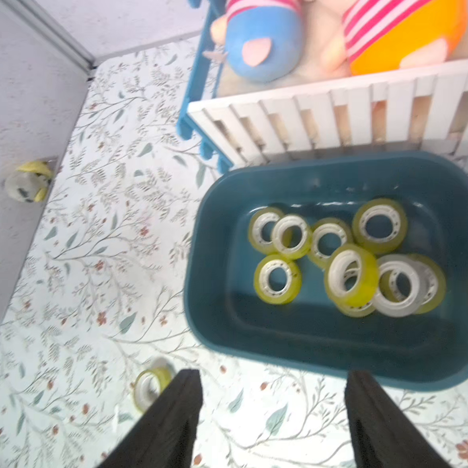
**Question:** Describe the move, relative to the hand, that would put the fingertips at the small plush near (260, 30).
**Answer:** Left 1.3 centimeters, then up 13.5 centimeters, then forward 24.1 centimeters

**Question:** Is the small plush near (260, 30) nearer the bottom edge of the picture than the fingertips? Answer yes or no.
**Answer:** No

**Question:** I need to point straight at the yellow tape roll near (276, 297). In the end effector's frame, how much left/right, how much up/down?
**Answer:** Right 0.4 centimeters, then down 8.9 centimeters

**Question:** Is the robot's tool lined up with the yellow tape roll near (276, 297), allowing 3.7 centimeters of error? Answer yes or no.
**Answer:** No

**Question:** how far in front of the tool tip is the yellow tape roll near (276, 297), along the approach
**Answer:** 15.7 centimeters

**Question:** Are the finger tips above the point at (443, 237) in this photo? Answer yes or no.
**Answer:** No

